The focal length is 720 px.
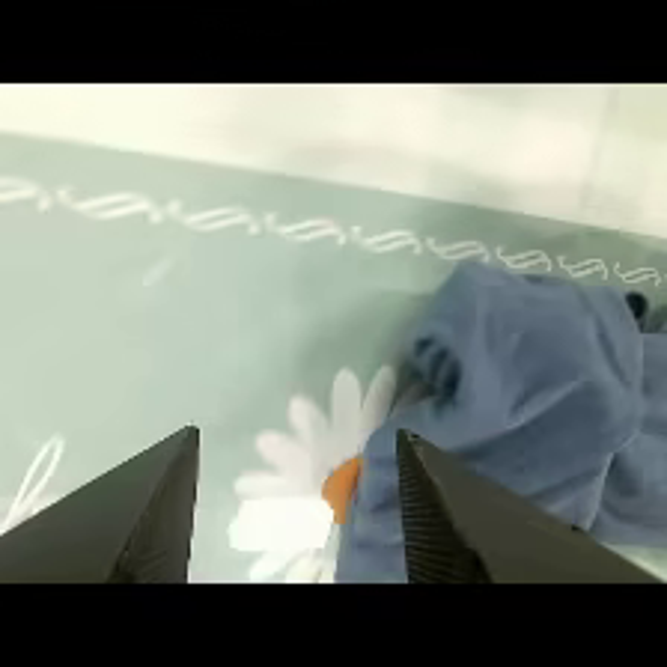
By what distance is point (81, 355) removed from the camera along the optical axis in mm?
242

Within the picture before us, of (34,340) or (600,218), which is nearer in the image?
(34,340)

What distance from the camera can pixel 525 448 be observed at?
29.7 cm

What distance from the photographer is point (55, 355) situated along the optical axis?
238 mm

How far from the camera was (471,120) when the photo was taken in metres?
0.273

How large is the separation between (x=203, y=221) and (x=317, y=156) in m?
0.047

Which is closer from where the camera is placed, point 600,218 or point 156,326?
point 156,326

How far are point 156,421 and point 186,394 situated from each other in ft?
0.047

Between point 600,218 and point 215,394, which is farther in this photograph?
point 600,218

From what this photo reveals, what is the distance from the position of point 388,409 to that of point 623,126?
0.156 meters

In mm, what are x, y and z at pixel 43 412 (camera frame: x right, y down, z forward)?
(-91, 23, 243)

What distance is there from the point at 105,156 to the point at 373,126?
0.312 ft

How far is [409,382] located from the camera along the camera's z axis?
0.992 feet

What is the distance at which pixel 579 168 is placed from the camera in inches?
11.83

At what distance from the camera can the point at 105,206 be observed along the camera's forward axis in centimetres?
23.0

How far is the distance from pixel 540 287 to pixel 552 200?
0.120ft

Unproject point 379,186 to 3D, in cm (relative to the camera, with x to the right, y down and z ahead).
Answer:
(2.6, -5.9, 26.7)

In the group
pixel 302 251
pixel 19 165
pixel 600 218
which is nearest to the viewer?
pixel 19 165

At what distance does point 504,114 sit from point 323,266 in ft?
0.306

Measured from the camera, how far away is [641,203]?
0.321 meters

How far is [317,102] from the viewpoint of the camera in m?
0.247

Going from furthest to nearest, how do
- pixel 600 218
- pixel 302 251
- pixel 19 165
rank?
pixel 600 218, pixel 302 251, pixel 19 165

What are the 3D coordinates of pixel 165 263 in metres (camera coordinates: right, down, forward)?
(-0.049, -0.028, 0.243)
